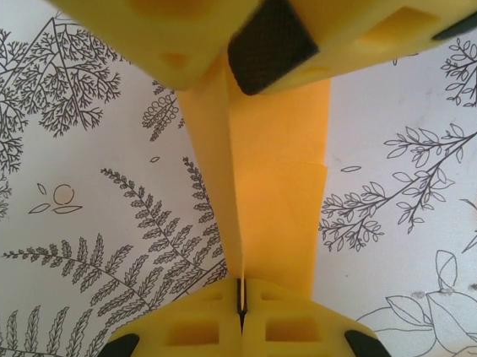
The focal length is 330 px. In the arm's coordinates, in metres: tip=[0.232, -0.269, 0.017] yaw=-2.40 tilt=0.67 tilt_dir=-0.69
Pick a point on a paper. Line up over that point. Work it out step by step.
Paper: pixel (22, 299)
Where the gripper would land: (243, 293)
Gap right in the image ≈ -0.072 m
Gap up in the image ≈ -0.002 m
Image right, in the arm's axes = (cos(yaw), sin(yaw)) = (cos(-2.40), sin(-2.40)) = (-0.737, -0.675)
Image up, in the arm's axes = (-sin(yaw), cos(yaw)) = (0.675, -0.737)
Move = gap right · image right + gap up · image up = -0.072 · (-0.737, -0.675) + (-0.002) · (0.675, -0.737) = (0.052, 0.050) m
Target = tip + move = (0.232, -0.269) + (0.052, 0.050) = (0.284, -0.219) m
Distance to move = √(0.052² + 0.050²) = 0.072 m
Lined up already (within 0.02 m)? 0.072 ≥ 0.02, so no
